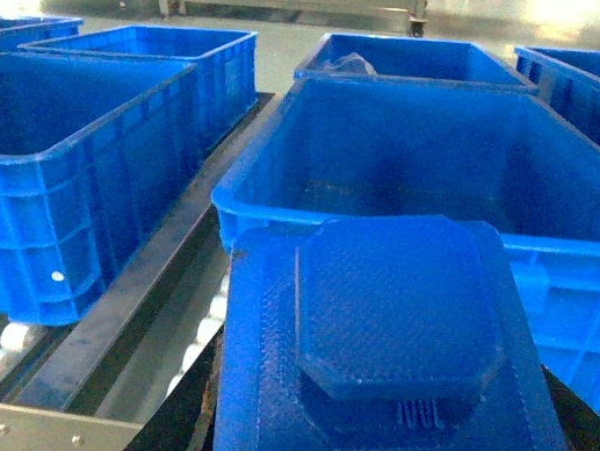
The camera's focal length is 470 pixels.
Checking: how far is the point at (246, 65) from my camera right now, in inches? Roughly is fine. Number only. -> 41
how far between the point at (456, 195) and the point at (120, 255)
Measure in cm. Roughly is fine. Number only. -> 46
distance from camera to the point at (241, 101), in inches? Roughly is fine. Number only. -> 40
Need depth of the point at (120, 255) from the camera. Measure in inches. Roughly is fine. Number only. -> 19
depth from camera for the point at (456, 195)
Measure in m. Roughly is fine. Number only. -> 0.68
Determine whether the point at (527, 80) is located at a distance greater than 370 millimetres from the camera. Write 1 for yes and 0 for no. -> 1
